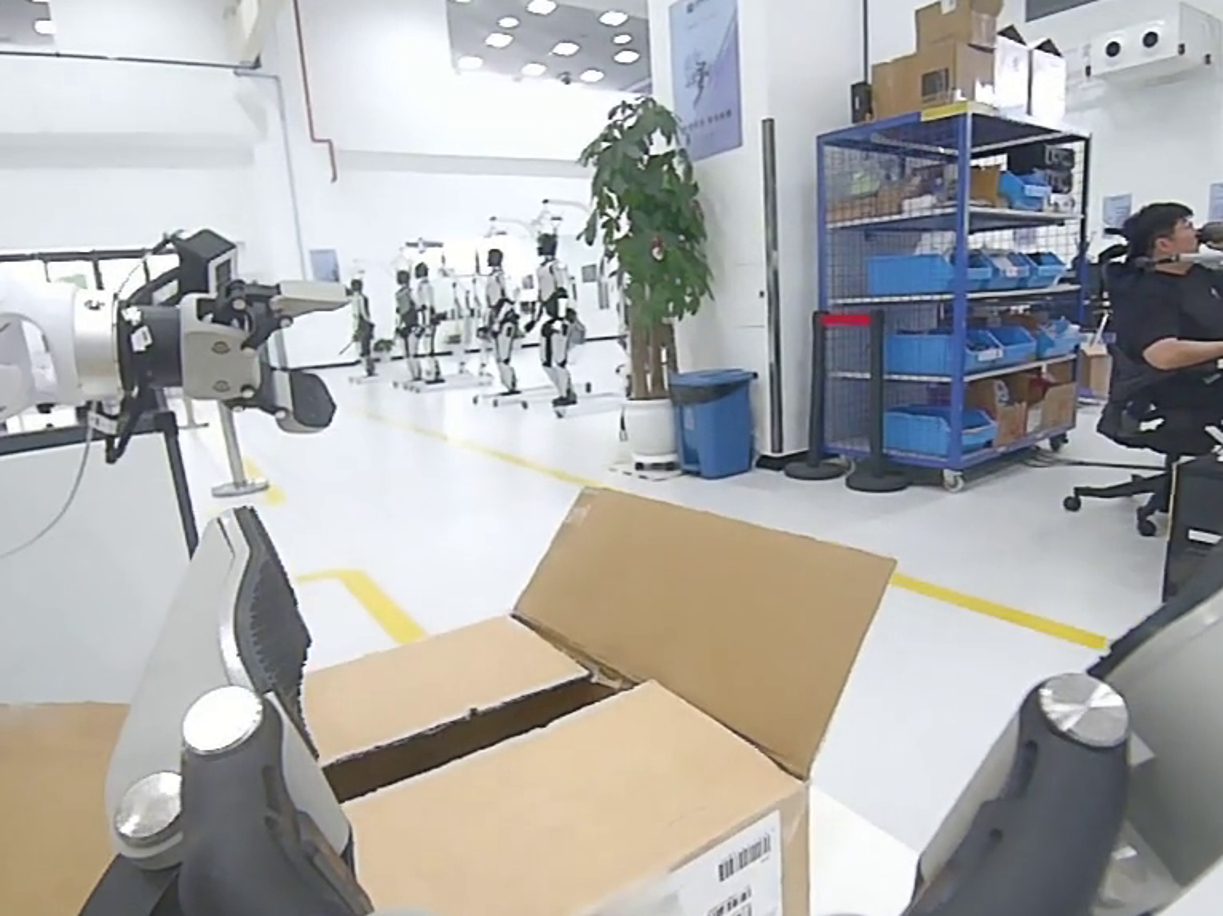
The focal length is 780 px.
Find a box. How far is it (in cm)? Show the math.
Position in the image: (966, 16)
Opposite edges: (915, 21), (997, 18)
Size in pixels = √((997 - 915)² + (21 - 18)²) = 82 px
Real size ≈ 28.9 cm
Depth = focal length × real size / size in pixels = 780 × 28.9 / 82 = 274.9 cm
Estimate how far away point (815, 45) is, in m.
2.838
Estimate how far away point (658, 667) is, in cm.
46.6
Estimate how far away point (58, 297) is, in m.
0.494
